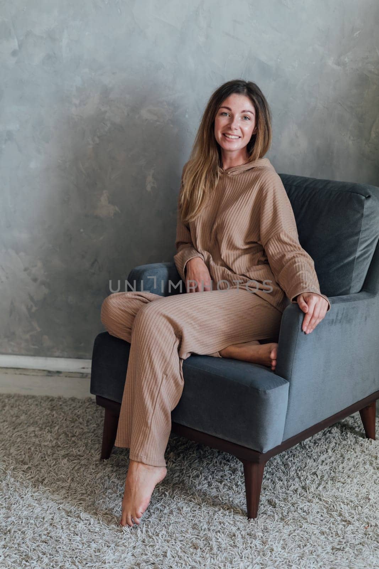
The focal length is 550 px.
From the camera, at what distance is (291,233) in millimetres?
1840

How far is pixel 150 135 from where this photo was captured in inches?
94.0

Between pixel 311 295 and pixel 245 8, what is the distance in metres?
1.31

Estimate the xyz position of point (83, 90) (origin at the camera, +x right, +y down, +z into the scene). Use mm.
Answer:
(-459, -839, 2367)

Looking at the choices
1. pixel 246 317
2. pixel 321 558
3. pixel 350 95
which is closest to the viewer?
pixel 321 558

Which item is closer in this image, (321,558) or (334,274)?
(321,558)

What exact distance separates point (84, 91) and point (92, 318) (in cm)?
102

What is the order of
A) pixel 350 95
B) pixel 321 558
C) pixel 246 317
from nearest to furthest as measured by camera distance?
pixel 321 558 → pixel 246 317 → pixel 350 95

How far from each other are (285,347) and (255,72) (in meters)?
1.28

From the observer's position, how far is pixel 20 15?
7.64ft

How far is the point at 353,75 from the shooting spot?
2.20m

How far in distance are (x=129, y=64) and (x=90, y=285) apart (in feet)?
3.23

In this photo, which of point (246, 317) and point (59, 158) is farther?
point (59, 158)

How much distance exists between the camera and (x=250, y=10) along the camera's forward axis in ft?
7.25

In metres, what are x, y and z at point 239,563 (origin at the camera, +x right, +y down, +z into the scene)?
(0.13, 0.70, 1.38)

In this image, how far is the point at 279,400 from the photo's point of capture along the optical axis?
1.49 m

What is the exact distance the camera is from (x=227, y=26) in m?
2.23

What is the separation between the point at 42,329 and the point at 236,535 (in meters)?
1.47

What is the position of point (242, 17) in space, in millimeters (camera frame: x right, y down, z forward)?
(216, -1084, 2217)

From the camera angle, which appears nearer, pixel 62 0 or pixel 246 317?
pixel 246 317

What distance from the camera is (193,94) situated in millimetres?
2326

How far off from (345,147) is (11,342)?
176 cm

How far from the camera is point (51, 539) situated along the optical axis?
144 centimetres
